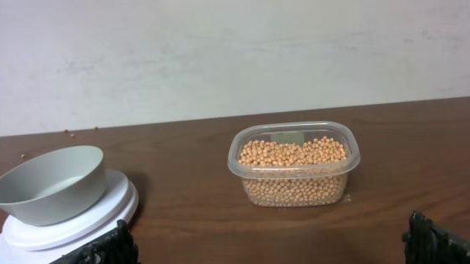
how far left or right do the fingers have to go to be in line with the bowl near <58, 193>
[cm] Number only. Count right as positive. -22.0
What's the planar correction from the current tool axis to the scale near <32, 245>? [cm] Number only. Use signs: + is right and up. -25.1, -14.3
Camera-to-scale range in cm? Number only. 29.2
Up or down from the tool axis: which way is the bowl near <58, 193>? down
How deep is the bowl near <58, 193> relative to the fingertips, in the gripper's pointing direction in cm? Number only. 16.9
